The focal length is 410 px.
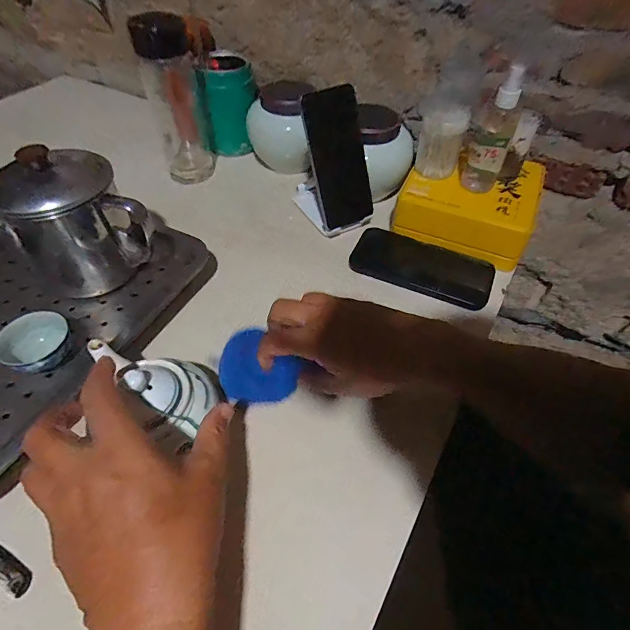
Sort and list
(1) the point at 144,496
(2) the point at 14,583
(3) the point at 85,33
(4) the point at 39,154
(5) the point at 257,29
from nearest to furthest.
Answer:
1. (1) the point at 144,496
2. (2) the point at 14,583
3. (4) the point at 39,154
4. (5) the point at 257,29
5. (3) the point at 85,33

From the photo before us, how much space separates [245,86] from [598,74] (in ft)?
1.51

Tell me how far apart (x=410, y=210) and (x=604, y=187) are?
0.30 m

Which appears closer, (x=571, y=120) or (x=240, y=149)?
(x=571, y=120)

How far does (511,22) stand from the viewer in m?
0.49

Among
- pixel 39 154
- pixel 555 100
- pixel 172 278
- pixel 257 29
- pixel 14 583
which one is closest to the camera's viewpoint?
pixel 14 583

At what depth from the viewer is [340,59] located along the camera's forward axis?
0.60 m

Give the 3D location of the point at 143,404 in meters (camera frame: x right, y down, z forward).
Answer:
(-0.126, 0.066, 0.298)

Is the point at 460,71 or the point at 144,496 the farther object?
the point at 460,71

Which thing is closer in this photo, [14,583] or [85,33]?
[14,583]

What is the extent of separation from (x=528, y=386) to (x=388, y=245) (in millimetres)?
268

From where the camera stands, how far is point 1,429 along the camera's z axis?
343 mm

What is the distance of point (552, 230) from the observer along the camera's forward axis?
0.62m

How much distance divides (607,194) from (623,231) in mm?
60

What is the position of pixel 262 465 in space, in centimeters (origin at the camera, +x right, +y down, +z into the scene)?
(-4.6, 13.4, 36.2)

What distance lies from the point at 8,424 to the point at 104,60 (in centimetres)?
78.0

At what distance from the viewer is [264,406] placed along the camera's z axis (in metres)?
0.39

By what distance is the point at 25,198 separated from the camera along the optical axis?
1.216 feet

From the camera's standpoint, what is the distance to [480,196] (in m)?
0.50

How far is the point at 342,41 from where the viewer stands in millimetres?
585

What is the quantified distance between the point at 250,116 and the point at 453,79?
293mm

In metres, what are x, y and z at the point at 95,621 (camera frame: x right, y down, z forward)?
(-0.111, 0.156, 0.207)

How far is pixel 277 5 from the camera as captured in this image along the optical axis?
22.83 inches
